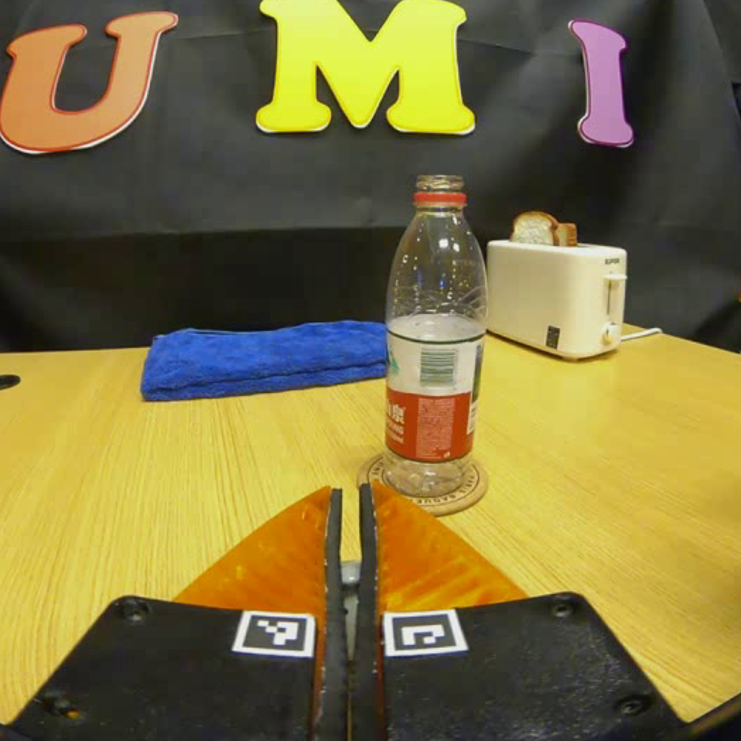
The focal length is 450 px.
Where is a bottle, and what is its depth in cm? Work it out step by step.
Location: (439, 265)
Opposite edges: (388, 335), (483, 337)
Size in pixels = sqrt((483 - 388)^2 + (337 - 335)^2) = 95 px
True size ≈ 5.4 cm
Depth = focal length * true size / size in pixels = 450 * 5.4 / 95 = 25.6 cm
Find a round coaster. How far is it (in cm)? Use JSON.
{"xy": [470, 491], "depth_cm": 27.3}
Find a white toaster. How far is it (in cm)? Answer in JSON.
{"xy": [552, 282], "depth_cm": 53.0}
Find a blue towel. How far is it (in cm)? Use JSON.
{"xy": [207, 364], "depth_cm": 47.0}
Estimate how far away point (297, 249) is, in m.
0.646
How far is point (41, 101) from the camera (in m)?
0.527
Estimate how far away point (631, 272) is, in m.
0.748
